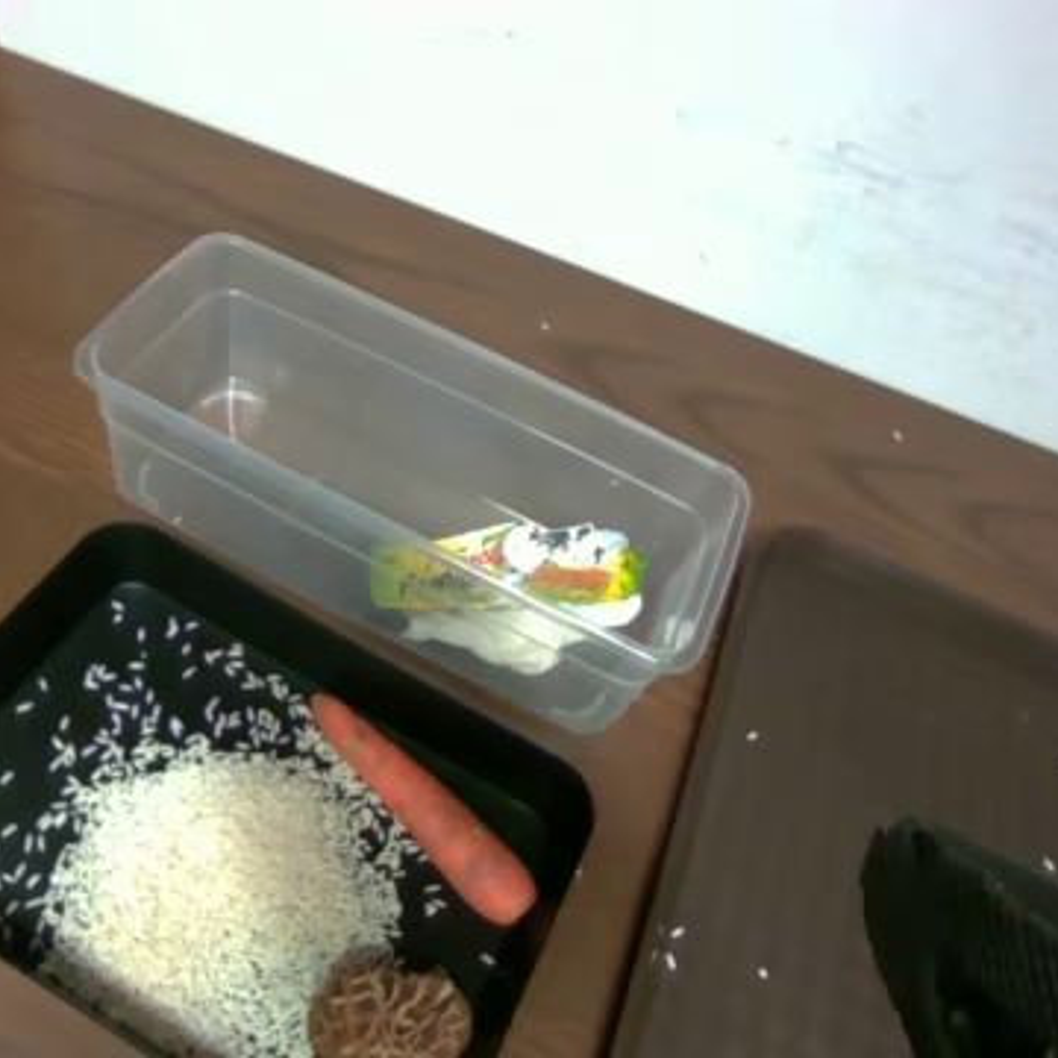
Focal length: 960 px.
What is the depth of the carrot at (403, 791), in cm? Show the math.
Real size ≈ 13.4 cm
Edges: (315, 703), (524, 912)
Size in pixels = √((524 − 315)² + (912 − 703)²) = 296 px
Depth = focal length × real size / size in pixels = 960 × 13.4 / 296 = 43.5 cm
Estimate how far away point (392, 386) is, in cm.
52.6
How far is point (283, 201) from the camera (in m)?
0.698
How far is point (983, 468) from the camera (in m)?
0.666
